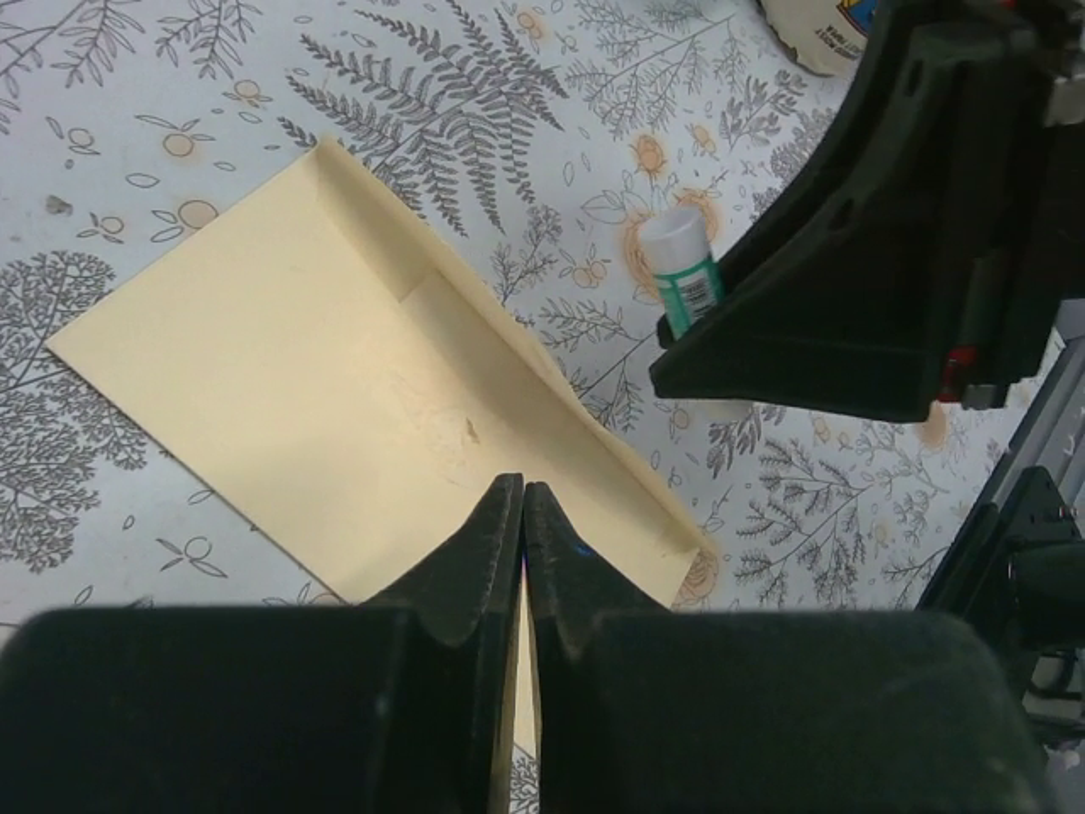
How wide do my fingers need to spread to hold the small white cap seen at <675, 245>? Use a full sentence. From the image, the width of the small white cap seen at <675, 245> is estimated at 2.0 cm.
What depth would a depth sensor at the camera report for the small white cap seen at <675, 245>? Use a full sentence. In this image, the depth of the small white cap seen at <675, 245> is roughly 19.5 cm.
